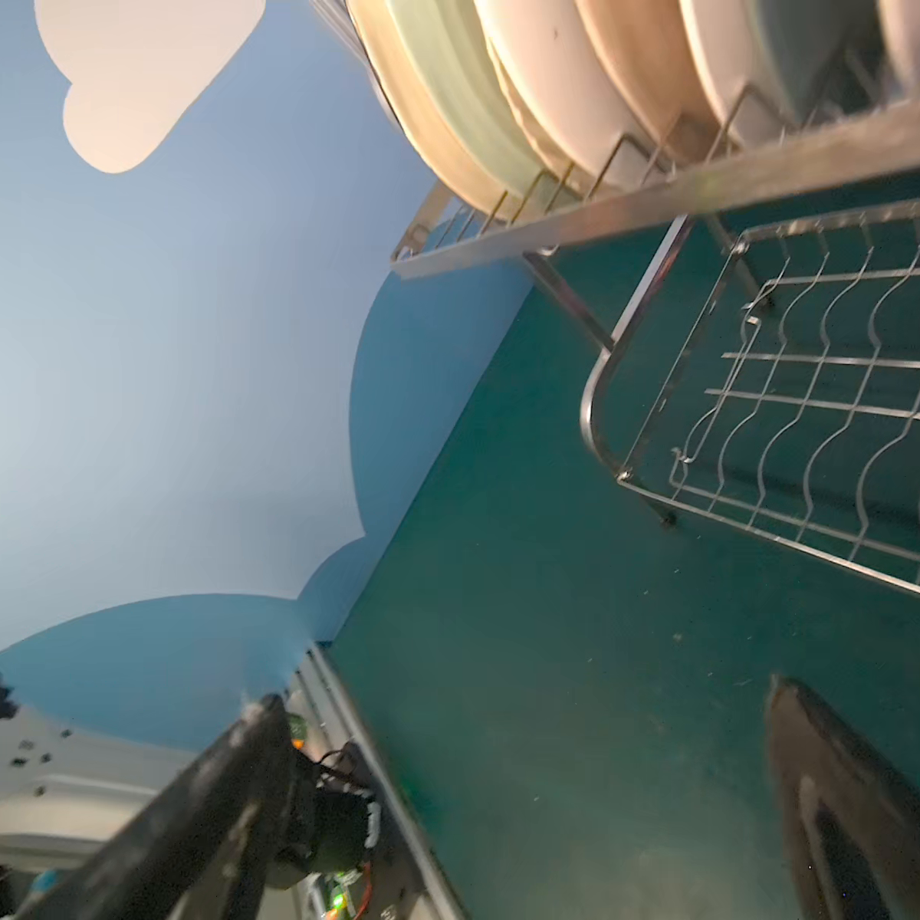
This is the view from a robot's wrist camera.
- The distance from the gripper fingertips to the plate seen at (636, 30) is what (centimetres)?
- 16.0 centimetres
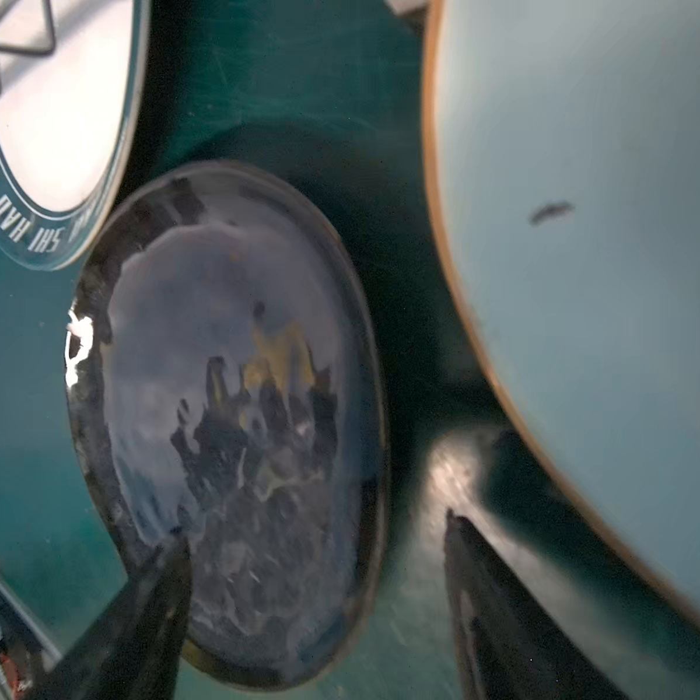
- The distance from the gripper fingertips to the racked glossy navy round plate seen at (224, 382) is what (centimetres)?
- 6.1 centimetres
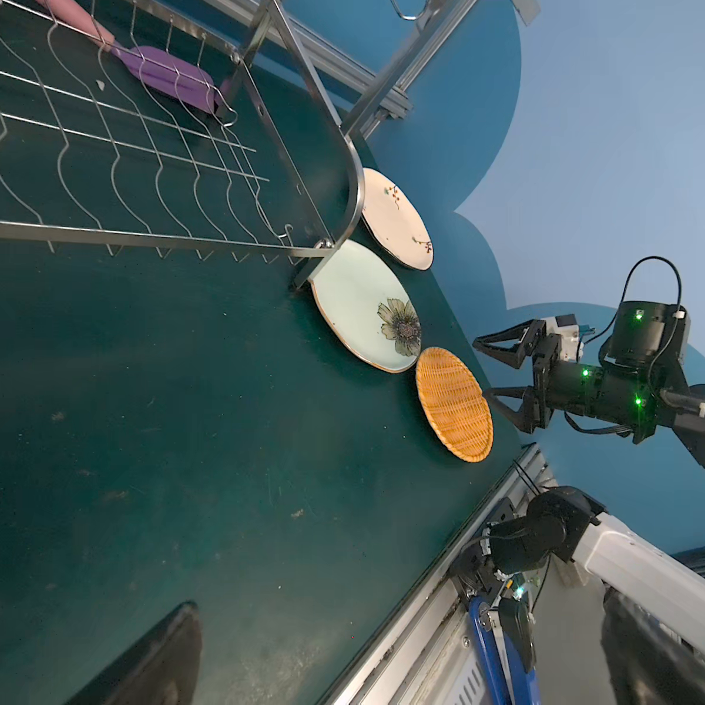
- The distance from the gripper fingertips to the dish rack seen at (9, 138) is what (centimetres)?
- 43.1 centimetres
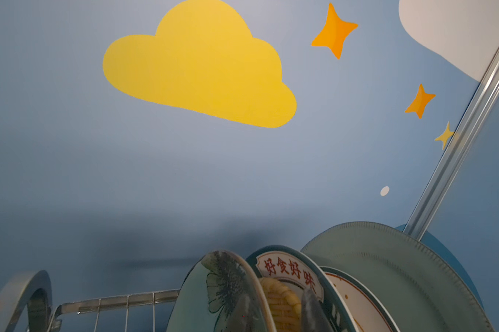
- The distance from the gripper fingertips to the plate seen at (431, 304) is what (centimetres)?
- 16.3 centimetres
